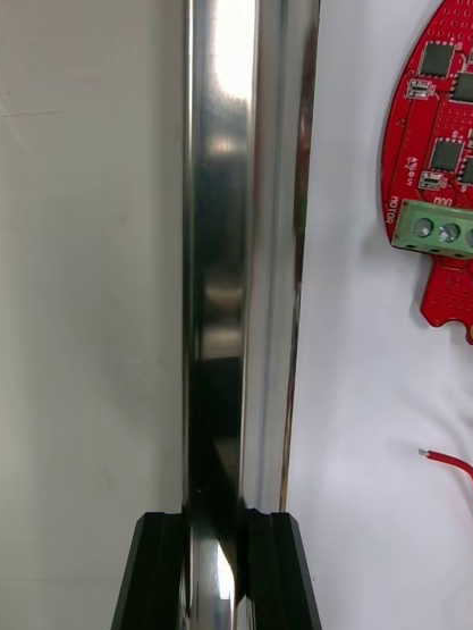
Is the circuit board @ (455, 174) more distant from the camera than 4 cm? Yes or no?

Yes

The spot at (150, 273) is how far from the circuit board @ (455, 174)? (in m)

They're about 0.072 m apart.

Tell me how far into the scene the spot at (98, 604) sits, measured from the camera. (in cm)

Somewhere near 13.8 cm.

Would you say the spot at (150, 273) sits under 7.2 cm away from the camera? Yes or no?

No

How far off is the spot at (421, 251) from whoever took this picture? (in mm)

The spot at (421, 251) sits about 102 mm away.

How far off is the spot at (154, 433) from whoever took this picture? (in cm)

It's about 11.9 cm away.

